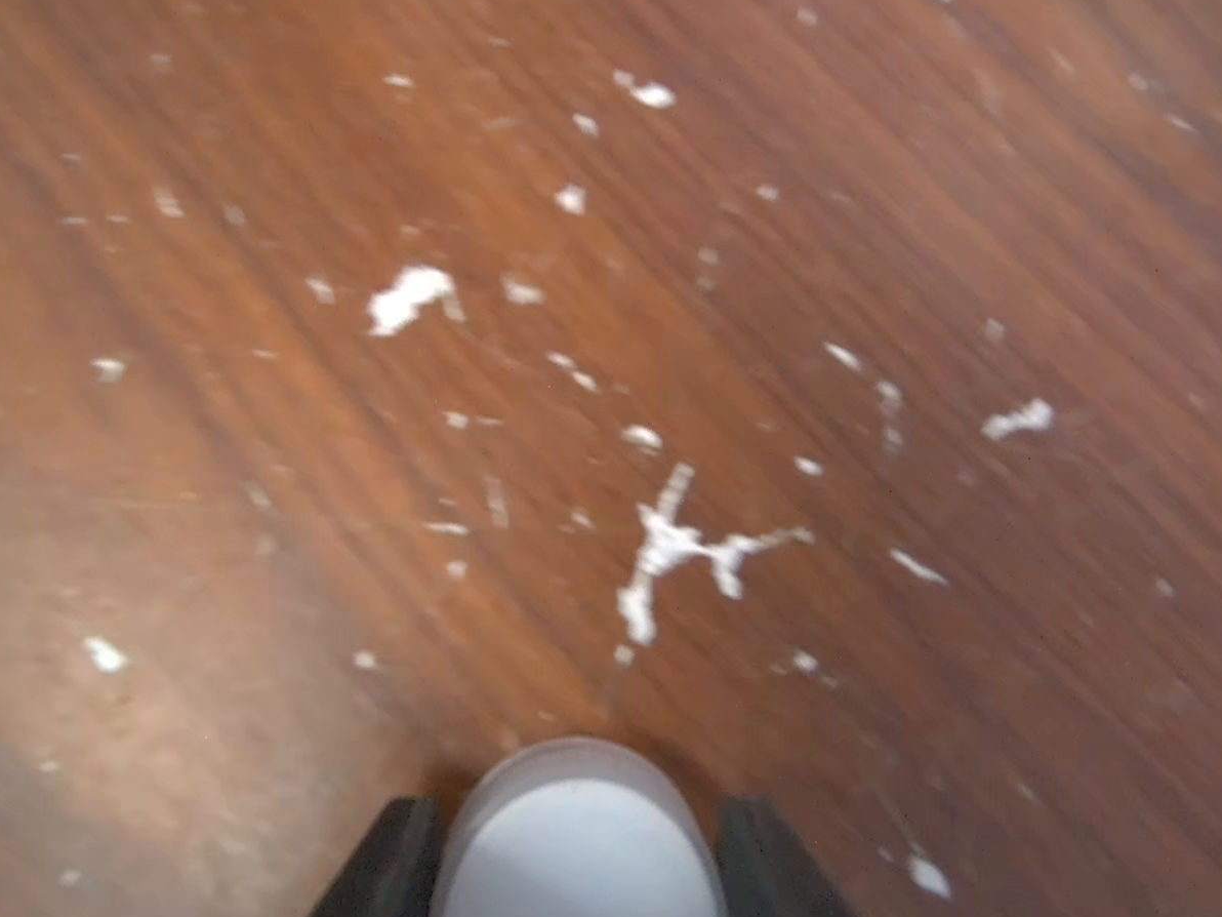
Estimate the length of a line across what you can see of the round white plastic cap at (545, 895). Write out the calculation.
Physical span ≈ 3.4 cm
Endpoints: (435, 895), (721, 895)
Apparent span = 721 - 435 = 286 px
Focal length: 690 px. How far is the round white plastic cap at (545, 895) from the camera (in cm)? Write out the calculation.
Depth = focal length · physical span / apparent span = 690 · 3.4 / 286 = 8.2 cm
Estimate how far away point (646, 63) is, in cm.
13.2
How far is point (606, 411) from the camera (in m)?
0.117
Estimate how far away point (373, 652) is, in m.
0.105
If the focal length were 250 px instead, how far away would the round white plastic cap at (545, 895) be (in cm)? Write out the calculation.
Depth = focal length · physical span / apparent span = 250 · 3.4 / 286 = 3.0 cm
